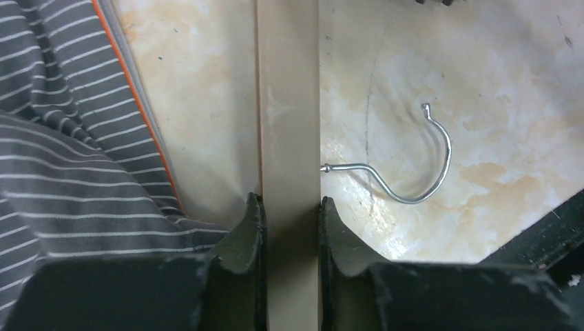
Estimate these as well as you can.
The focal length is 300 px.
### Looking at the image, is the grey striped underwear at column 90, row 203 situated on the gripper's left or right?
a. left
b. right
a

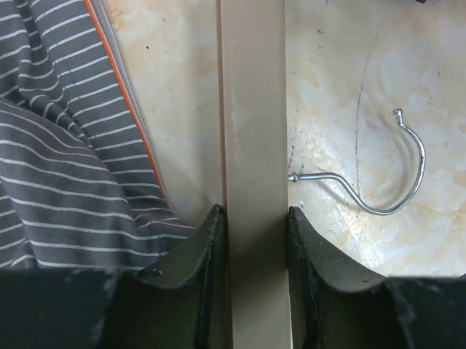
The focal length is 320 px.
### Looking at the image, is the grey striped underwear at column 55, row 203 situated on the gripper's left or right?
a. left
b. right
a

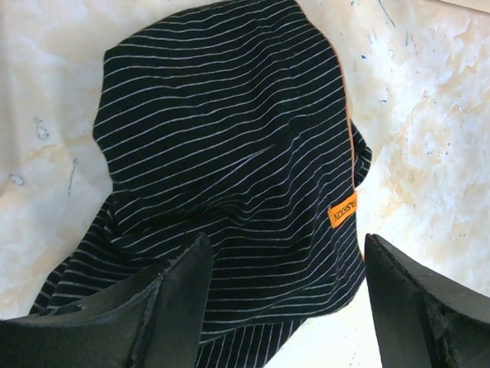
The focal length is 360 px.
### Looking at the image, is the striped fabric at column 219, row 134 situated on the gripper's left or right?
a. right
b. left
b

